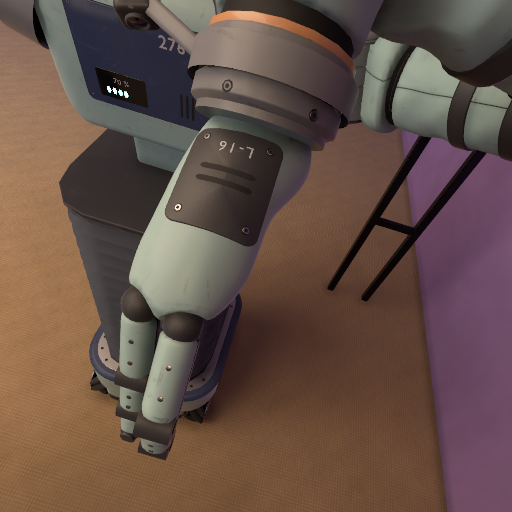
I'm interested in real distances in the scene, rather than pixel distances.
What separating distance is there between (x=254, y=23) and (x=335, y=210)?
6.602 ft

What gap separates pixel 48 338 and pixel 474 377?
4.977 feet

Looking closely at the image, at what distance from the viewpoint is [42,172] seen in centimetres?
177.8

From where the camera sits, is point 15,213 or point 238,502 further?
point 15,213

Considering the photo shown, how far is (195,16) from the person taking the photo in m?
0.37

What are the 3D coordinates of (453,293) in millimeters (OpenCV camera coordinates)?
(845, 161, 1484)

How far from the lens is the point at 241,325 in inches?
56.63

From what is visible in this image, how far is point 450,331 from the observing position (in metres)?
1.42

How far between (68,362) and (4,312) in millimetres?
325

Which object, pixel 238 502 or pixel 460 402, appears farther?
pixel 460 402

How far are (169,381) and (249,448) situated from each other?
3.894ft

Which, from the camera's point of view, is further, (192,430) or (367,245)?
(367,245)

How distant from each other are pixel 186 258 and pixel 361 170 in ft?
8.11

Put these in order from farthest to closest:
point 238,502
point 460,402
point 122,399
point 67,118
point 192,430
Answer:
point 67,118, point 460,402, point 192,430, point 238,502, point 122,399

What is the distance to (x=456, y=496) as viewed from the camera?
112.7 centimetres

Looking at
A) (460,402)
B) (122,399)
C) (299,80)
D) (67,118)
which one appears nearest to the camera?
(299,80)

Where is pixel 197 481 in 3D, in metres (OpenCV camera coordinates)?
(-0.179, 0.692, 1.063)

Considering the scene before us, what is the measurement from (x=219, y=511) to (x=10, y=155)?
1907mm

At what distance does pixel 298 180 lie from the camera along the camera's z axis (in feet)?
0.45

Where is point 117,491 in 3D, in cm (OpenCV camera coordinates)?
(-40.3, 68.6, 100.9)

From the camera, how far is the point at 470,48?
13.7 cm

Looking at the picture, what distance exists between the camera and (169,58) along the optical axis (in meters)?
0.41

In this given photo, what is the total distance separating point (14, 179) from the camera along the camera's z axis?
5.607 feet
